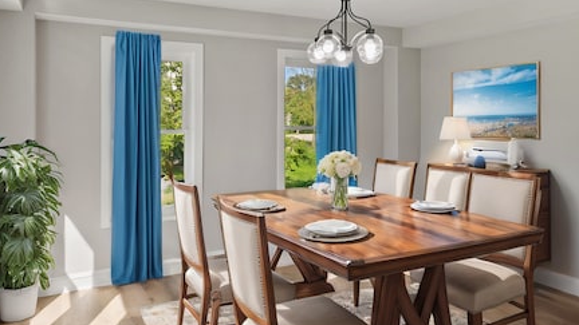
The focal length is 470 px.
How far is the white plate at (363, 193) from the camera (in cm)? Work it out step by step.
Edges: (347, 192), (376, 193)
True size ≈ 21.3 cm
Size in pixels = √((376 − 347)² + (193 − 192)²) = 29 px
Depth = focal length × true size ÷ size in pixels = 470 × 21.3 ÷ 29 = 345.2 cm
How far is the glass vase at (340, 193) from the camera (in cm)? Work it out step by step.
Edges: (339, 177), (339, 210)
True size ≈ 20.8 cm
Size in pixels = 210 − 177 = 33 px
Depth = focal length × true size ÷ size in pixels = 470 × 20.8 ÷ 33 = 296.2 cm
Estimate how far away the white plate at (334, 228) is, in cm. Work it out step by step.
Edges: (302, 229), (358, 226)
True size ≈ 27.6 cm
Size in pixels = √((358 − 302)² + (229 − 226)²) = 56 px
Depth = focal length × true size ÷ size in pixels = 470 × 27.6 ÷ 56 = 231.6 cm
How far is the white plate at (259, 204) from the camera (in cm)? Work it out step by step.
Edges: (237, 203), (277, 206)
True size ≈ 26.4 cm
Size in pixels = √((277 − 237)² + (206 − 203)²) = 40 px
Depth = focal length × true size ÷ size in pixels = 470 × 26.4 ÷ 40 = 310.2 cm
